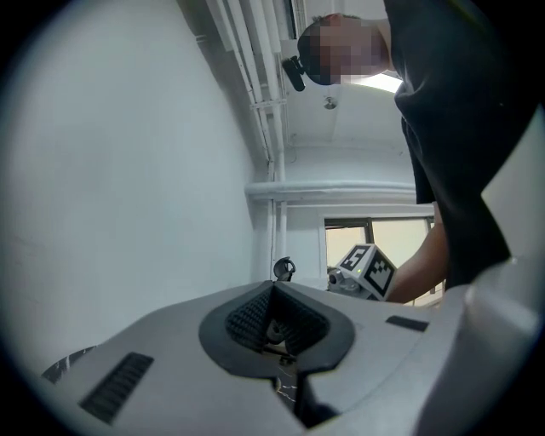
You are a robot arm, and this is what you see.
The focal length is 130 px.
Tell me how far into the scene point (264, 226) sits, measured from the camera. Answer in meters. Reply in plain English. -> Somewhere near 2.12 metres.
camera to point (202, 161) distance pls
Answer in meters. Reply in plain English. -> Looks like 0.89 metres.
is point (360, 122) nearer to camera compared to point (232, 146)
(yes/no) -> No.
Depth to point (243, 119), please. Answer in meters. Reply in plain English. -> I'd say 1.61 metres.
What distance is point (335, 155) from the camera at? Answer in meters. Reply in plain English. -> About 2.18 metres from the camera.
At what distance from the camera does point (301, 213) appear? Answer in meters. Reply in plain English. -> It's about 2.17 metres away.
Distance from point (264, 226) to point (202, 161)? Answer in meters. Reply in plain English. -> Estimated: 1.43 metres.
